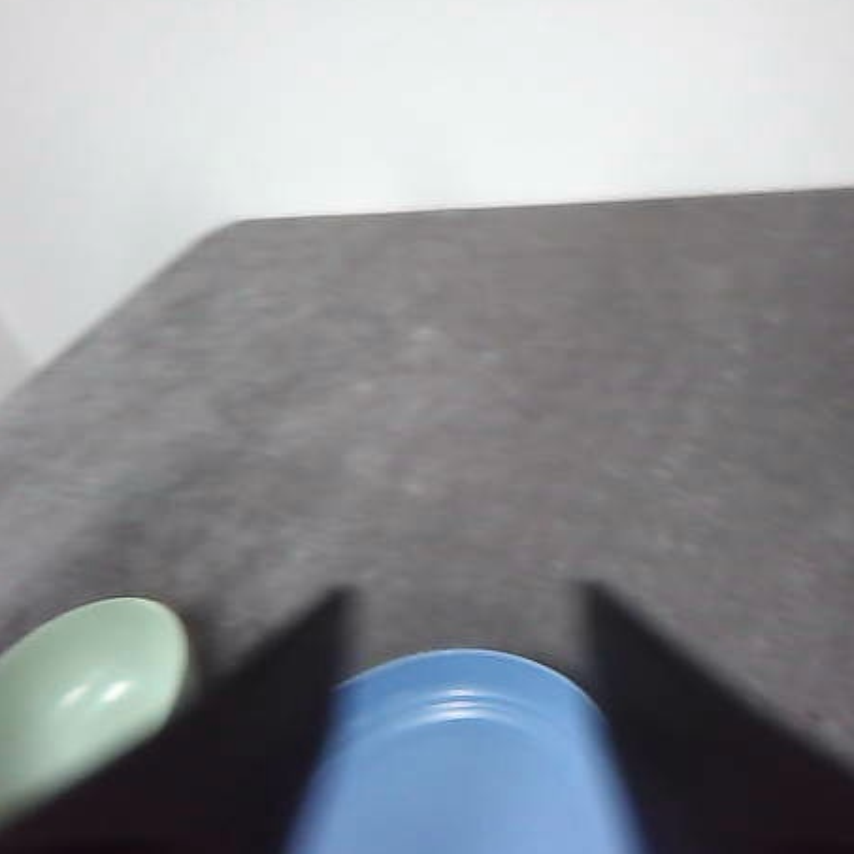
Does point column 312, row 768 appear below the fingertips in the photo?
Yes.

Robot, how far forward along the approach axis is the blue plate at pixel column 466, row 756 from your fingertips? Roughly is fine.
204 millimetres more.

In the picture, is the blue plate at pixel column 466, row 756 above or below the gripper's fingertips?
In the picture, the blue plate at pixel column 466, row 756 is below the gripper's fingertips.

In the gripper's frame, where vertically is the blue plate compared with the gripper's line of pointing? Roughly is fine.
Approximately 221 millimetres down.

